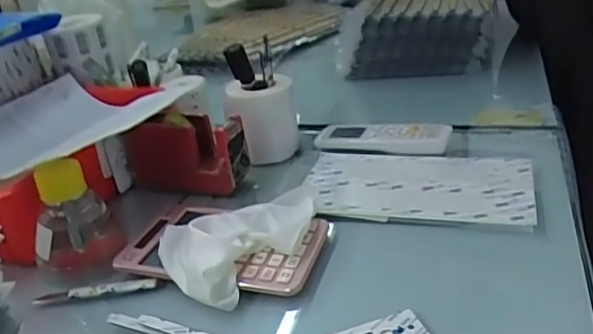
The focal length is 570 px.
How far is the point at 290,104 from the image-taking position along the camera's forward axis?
2.339 ft

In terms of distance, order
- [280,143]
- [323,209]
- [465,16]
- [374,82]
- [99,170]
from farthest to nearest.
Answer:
[374,82] → [465,16] → [280,143] → [99,170] → [323,209]

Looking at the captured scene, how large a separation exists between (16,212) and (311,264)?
0.275 meters

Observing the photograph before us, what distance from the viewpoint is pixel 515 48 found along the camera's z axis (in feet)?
3.472

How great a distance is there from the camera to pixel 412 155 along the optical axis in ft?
2.101

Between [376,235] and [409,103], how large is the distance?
0.504m

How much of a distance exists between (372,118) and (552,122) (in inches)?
15.42

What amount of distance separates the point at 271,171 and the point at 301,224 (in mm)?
184

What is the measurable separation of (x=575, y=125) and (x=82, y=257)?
88.3 centimetres

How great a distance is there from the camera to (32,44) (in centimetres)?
82.5

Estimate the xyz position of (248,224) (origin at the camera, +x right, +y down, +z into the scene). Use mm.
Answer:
(-43, 52, 508)

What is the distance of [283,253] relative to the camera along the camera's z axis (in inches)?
19.50

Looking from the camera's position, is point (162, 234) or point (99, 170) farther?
point (99, 170)

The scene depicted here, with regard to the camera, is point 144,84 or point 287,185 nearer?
point 287,185

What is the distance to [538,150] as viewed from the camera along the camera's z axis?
2.059 ft

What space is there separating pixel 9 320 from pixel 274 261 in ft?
0.685

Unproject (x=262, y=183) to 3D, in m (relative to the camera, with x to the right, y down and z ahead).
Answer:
(-0.040, 0.019, 0.666)

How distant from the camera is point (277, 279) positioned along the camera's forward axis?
465 millimetres

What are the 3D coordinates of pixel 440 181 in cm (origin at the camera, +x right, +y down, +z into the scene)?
(14.9, 1.5, 59.0)

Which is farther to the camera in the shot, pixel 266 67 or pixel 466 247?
pixel 266 67

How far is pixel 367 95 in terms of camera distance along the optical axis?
3.229 ft

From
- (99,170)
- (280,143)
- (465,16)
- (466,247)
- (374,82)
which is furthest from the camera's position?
(374,82)

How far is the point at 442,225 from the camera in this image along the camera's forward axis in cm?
52.4
